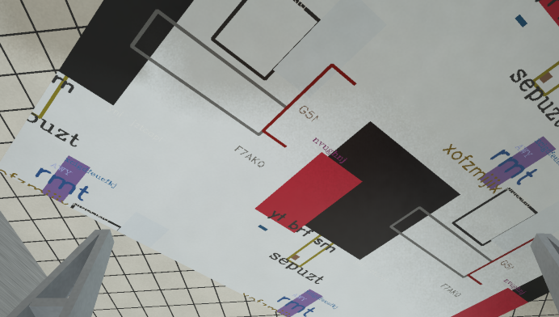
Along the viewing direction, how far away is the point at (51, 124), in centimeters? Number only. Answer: 15.5
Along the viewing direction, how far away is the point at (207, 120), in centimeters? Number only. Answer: 15.2
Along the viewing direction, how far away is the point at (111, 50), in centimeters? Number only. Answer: 13.8
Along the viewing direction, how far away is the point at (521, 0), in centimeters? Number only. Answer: 12.4
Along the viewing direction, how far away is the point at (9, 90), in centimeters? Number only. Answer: 14.8
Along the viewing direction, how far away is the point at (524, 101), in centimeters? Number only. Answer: 14.3
